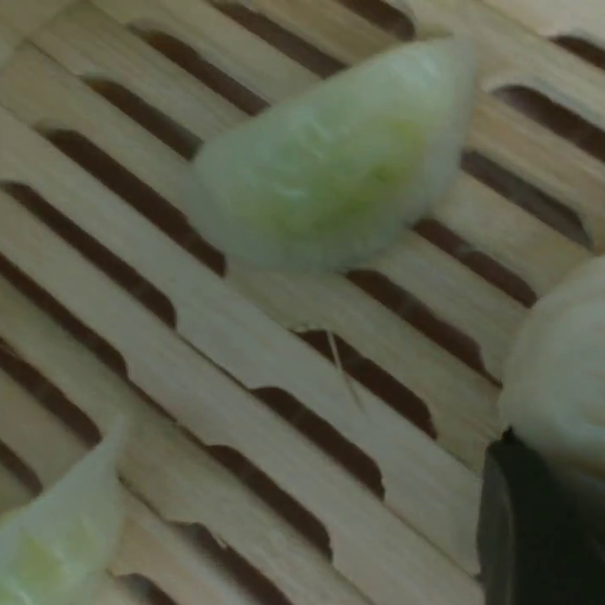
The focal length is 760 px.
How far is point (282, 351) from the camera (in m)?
0.14
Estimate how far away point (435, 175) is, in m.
0.14
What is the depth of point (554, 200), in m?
0.13
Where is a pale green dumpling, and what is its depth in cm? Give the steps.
Pixel: (319, 179)
Endpoints: (205, 238), (470, 108)
Span in the image = √((470 - 205)² + (238 - 108)²) = 295 px
Physical span ≈ 5.3 cm
Depth = focal length · physical span / span in the image = 760 · 5.3 / 295 = 13.7 cm
